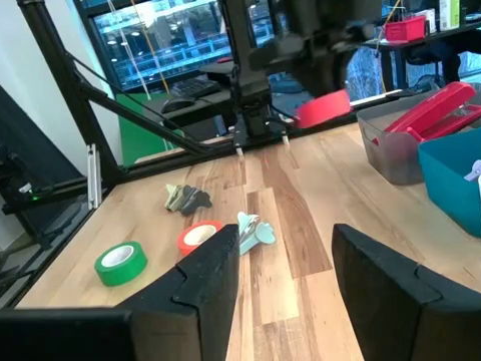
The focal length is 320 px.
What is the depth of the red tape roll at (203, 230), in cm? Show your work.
Physical span ≈ 6.2 cm
Opposite edges: (178, 248), (214, 220)
Span in pixels = √((214 - 178)² + (248 - 220)²) = 46 px
Distance from the camera = focal length · physical span / span in pixels = 320 · 6.2 / 46 = 43.1 cm
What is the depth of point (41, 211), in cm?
308.7
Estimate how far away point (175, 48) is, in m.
3.52
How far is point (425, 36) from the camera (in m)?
2.20
